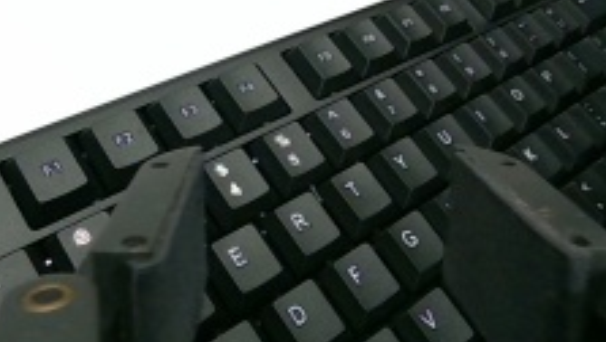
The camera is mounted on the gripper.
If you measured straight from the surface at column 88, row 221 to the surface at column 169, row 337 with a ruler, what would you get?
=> Just about 6.1 cm.
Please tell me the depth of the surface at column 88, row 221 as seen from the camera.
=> The camera is 13.2 cm from the surface at column 88, row 221.
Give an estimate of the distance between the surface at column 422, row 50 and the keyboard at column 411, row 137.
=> About 3.9 cm apart.
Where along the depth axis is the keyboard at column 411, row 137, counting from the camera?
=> The keyboard at column 411, row 137 sits about 17.7 cm away.
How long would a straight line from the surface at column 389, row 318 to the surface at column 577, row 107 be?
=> 10.8 cm or so.
